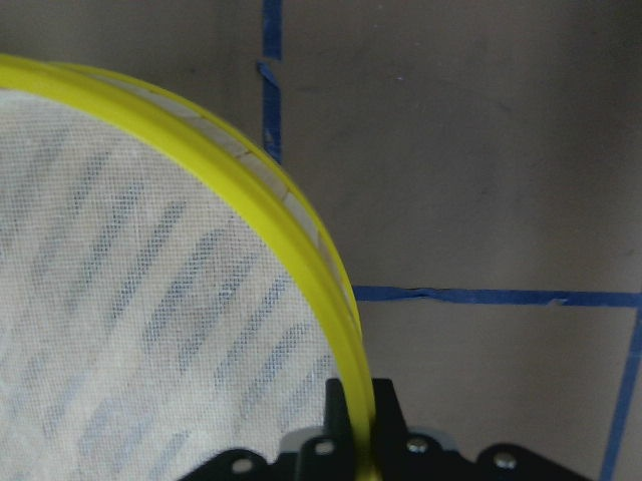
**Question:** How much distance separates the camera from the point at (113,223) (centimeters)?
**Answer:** Maybe 15.8 cm.

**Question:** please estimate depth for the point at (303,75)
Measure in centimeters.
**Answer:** 25.5 cm from the camera.

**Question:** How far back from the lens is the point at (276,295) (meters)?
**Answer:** Its depth is about 0.159 m.

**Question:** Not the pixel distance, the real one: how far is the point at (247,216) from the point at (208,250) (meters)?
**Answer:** It comes to 0.052 m.

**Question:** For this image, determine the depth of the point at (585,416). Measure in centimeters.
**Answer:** I'd say 31.8 cm.

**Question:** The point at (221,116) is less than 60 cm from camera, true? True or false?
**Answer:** true

